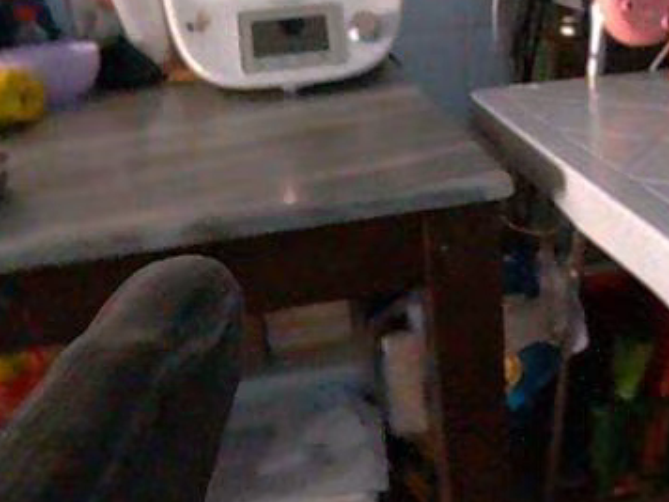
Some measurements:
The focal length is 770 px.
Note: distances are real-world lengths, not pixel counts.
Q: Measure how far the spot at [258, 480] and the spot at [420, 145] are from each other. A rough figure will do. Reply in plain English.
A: The spot at [420, 145] lies at a distance from the spot at [258, 480] of about 52 cm.
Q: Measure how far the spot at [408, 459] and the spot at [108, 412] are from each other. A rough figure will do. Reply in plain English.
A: The spot at [108, 412] lies at a distance from the spot at [408, 459] of about 112 cm.
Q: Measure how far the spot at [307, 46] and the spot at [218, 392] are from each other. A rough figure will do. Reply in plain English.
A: The spot at [218, 392] lies at a distance from the spot at [307, 46] of about 84 cm.
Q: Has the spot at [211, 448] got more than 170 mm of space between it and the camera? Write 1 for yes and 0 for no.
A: 0
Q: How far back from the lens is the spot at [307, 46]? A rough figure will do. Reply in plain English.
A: The camera sees the spot at [307, 46] at a depth of 89 cm.
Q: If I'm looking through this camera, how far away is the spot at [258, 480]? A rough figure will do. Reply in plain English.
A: The camera is separated from the spot at [258, 480] by 97 cm.
